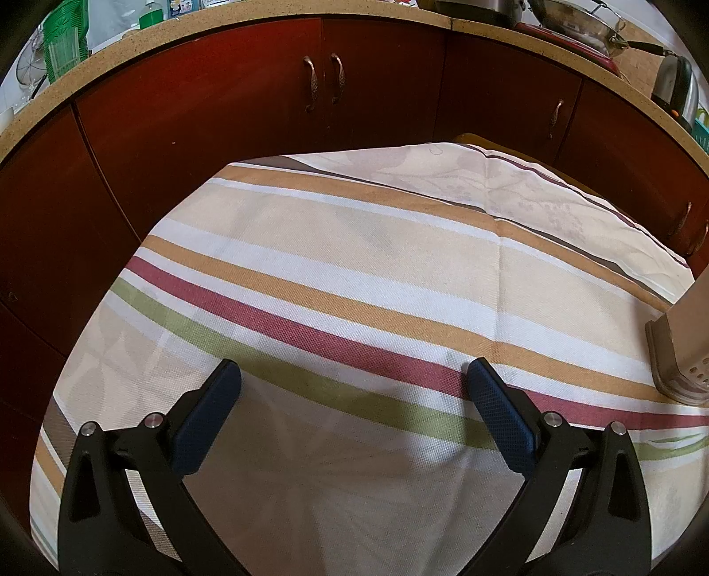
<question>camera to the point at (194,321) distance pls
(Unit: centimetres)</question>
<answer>12.7 centimetres</answer>
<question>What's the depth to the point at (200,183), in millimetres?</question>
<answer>383 millimetres</answer>
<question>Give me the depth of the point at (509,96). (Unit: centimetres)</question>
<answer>45.4 centimetres</answer>
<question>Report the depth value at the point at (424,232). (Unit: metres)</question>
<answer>0.165 metres</answer>
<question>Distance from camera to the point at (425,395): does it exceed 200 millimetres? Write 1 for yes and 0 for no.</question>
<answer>0</answer>
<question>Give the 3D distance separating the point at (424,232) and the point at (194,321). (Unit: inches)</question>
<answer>5.7 inches</answer>
